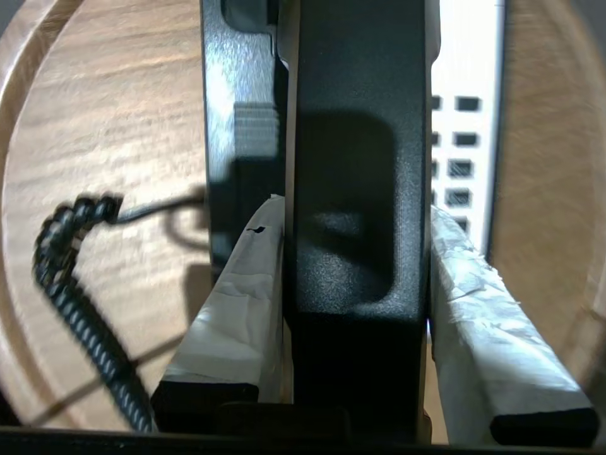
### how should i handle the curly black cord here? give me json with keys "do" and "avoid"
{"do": "leave it slack and clear of the fingers", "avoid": "yanking it or letting it snag"}

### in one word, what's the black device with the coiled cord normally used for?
calling

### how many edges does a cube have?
a cube has 12 edges.

### How far back is the spot at pixel (492, 30) relative to the black phone handset @ (357, 189), as seen by the camera?
11.4 cm farther.

### Between the black phone handset @ (357, 189) and the spot at pixel (125, 44), what's the distance?
Around 19.7 cm, point to point.

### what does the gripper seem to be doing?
lifting or replacing a phone handset

### Estimate how far from the lens the spot at pixel (349, 123) is.
Looks like 9.1 cm.

